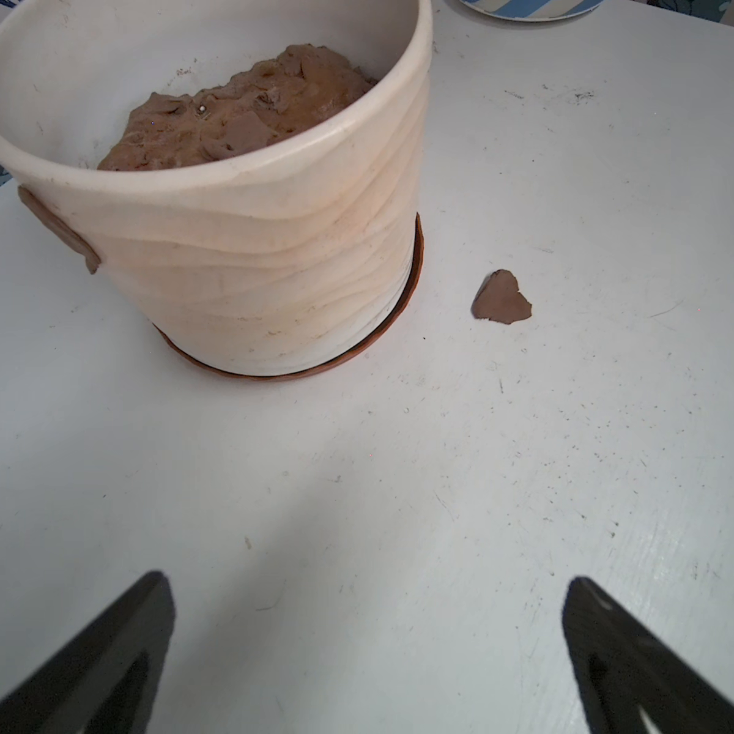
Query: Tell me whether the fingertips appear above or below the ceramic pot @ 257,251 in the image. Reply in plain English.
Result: The fingertips appear below the ceramic pot @ 257,251 in the image.
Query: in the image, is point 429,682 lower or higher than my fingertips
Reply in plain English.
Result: Point 429,682 is lower in the image.
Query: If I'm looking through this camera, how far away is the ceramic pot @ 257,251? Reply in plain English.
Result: By my estimate, the ceramic pot @ 257,251 is 0.162 m from the camera.
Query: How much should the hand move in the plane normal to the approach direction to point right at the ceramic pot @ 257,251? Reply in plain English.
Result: Lining up the fingers on the ceramic pot @ 257,251 means moving them 0.044 m to the left and 0.050 m up.
